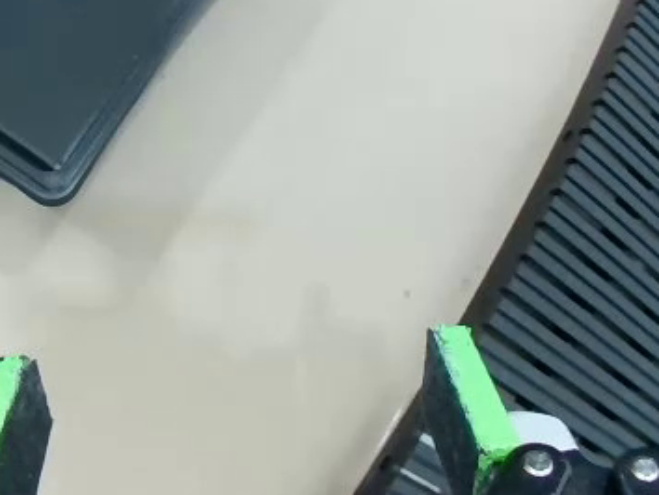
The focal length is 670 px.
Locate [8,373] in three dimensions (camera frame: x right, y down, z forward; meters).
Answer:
(-0.060, 0.025, 0.117)

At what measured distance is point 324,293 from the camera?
0.260 metres

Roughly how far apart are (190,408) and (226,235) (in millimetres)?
67

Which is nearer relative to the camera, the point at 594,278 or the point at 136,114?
the point at 136,114

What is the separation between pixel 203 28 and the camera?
0.250 meters

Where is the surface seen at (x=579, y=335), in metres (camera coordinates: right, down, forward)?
(0.105, 0.038, 0.269)

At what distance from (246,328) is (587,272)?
143 millimetres

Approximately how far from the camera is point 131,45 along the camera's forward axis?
23.8cm

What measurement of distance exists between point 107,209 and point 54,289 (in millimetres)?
35

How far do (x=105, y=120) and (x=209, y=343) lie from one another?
91mm

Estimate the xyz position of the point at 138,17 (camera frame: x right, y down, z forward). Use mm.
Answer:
(-72, -87, 239)

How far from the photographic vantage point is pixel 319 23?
0.263m

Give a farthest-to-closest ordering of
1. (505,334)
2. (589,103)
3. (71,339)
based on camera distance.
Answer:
(589,103), (505,334), (71,339)

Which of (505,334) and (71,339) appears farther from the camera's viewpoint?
(505,334)

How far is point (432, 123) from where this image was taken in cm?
27.4

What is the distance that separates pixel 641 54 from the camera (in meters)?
0.285

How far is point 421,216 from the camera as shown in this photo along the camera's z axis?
27.2 cm

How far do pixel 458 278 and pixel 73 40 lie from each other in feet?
0.592

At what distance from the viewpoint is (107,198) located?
238 mm

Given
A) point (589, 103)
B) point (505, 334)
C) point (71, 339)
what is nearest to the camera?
point (71, 339)

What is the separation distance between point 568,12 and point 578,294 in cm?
13.5

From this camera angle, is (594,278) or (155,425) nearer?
(155,425)

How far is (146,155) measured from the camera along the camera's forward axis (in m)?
0.242
